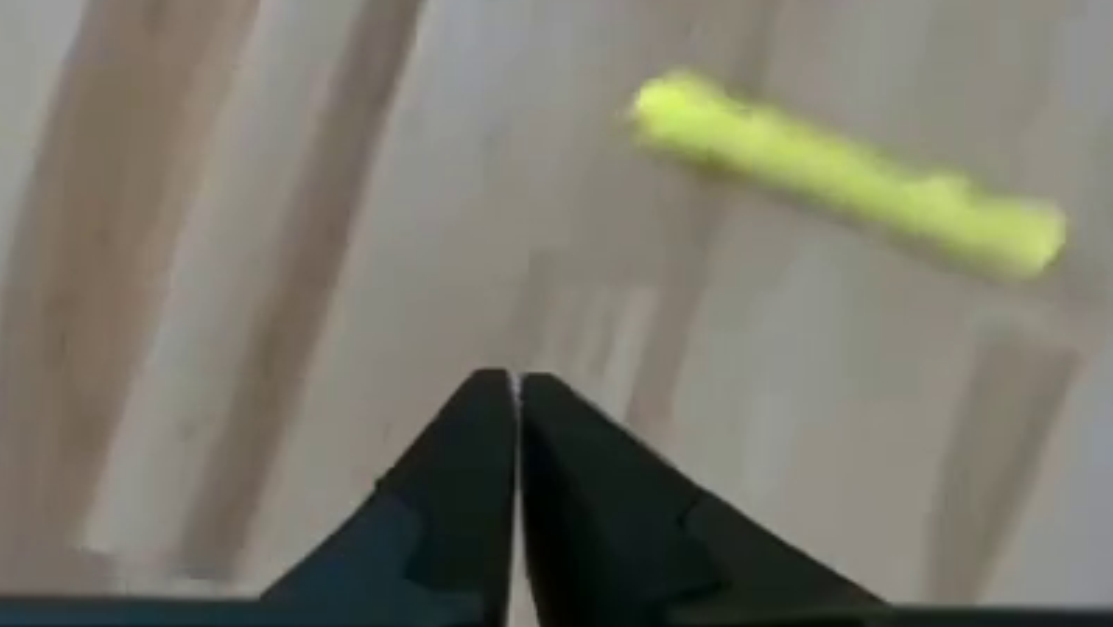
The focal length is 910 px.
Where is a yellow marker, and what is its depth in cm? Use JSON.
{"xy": [1002, 230], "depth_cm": 24.7}
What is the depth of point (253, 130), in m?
0.250
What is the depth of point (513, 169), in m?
0.255
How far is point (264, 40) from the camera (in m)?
0.251
